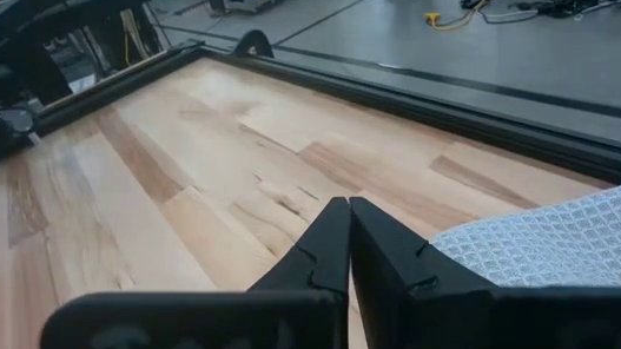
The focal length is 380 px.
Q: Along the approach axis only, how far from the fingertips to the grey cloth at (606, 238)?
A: Along where the gripper points, the separation between its tips and the grey cloth is 7.3 cm.
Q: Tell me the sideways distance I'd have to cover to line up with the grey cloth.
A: The lateral move that lines the hand up with the grey cloth is 14.5 cm to the right.
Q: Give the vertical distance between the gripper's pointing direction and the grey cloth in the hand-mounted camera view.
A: The up/down move of the end effector in its own frame that lines it up with the grey cloth is 6.0 cm down.
